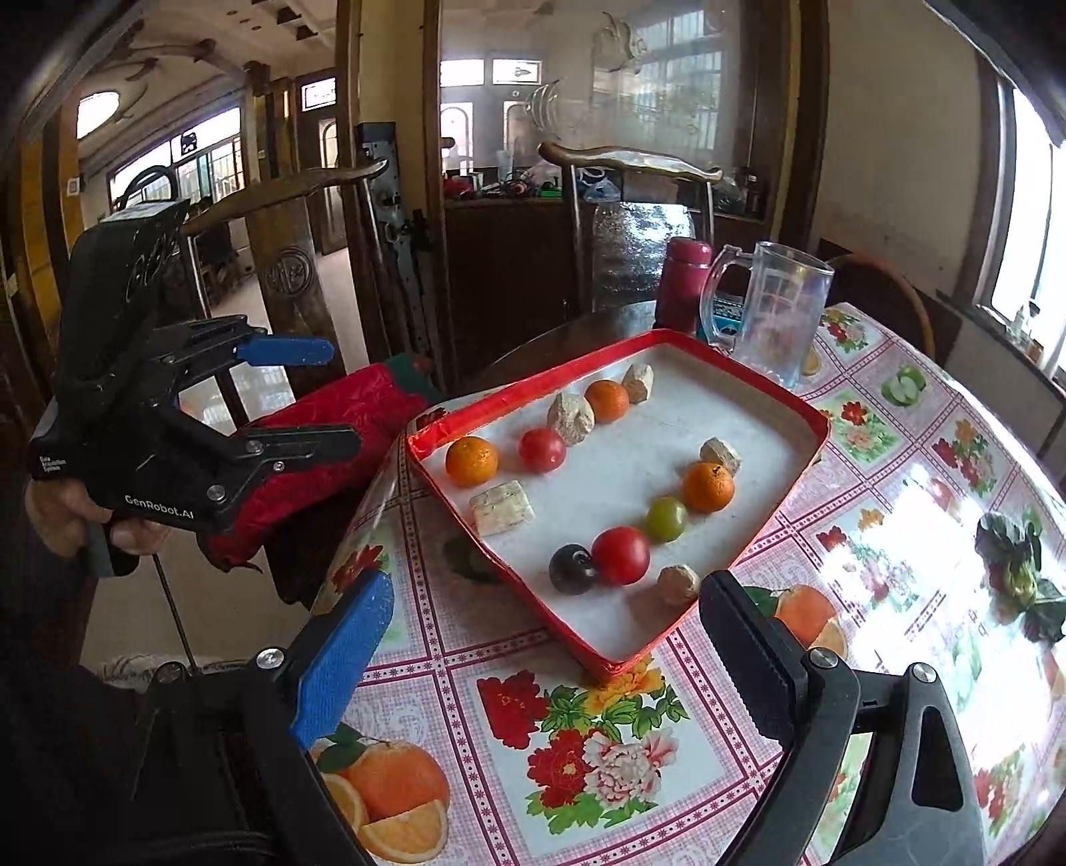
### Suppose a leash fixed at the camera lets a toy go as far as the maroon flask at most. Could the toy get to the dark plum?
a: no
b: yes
b

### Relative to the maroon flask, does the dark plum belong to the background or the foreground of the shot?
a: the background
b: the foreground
b

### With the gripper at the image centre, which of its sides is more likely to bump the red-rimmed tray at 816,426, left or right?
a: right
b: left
a

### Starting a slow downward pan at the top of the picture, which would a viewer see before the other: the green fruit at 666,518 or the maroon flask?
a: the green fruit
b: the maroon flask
b

